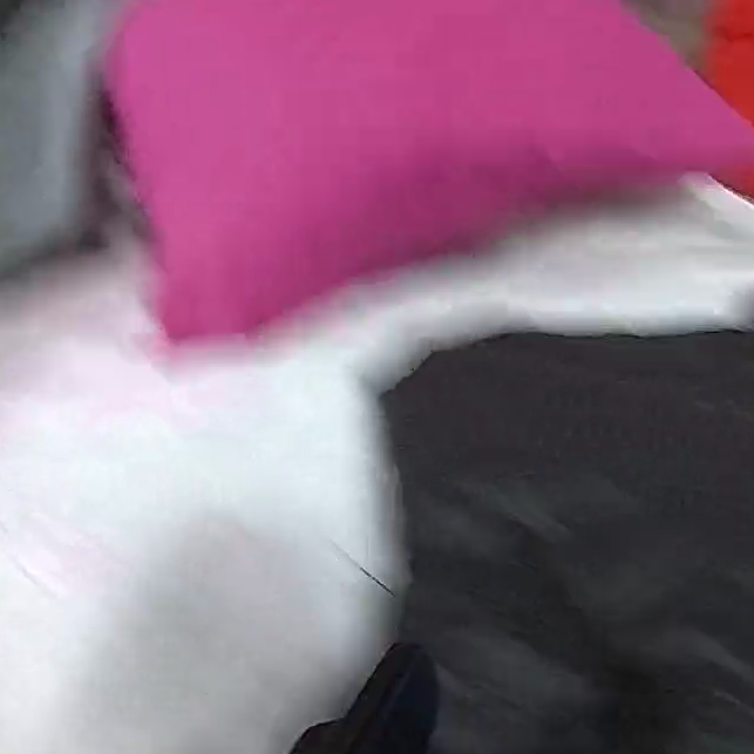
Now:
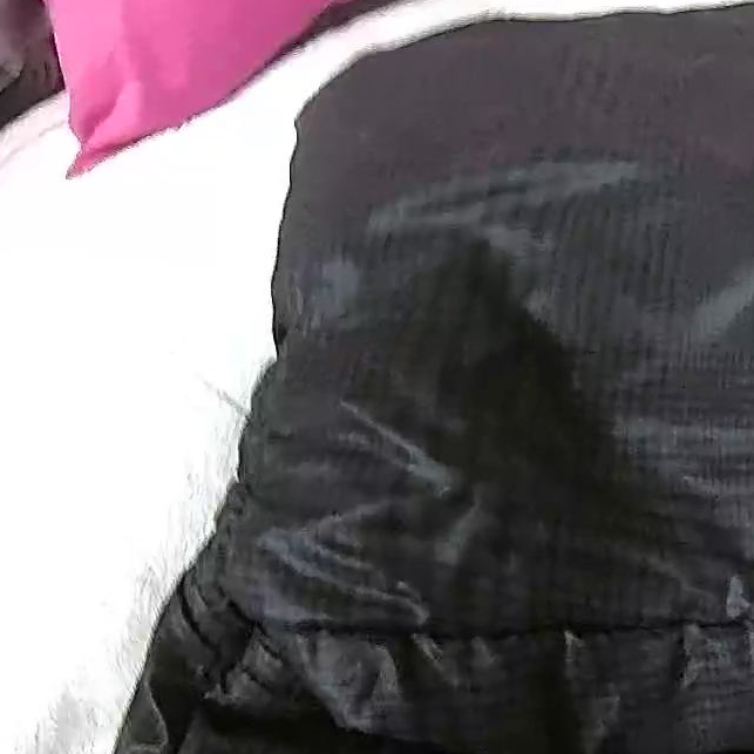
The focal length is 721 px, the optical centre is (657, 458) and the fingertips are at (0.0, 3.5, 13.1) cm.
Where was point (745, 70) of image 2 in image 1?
[695, 400]
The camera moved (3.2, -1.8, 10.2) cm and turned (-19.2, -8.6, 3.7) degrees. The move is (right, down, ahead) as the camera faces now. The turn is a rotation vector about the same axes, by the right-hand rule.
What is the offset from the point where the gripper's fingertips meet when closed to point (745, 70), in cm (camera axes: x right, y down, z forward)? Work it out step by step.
Same point in image 1: (695, 400)
Lens distortion: too large to triangulate
Depth by eye ≈ 17.1 cm
Right of the camera ≈ 2.3 cm
Down from the camera ≈ -10.3 cm
From the fingertips = (right, down, depth) - fingertips = (2.3, -10.3, 17.1) - (0.0, 3.5, 13.1) = (2.3, -13.8, 4.0) cm
Would the fingertips close on that exact spot? no
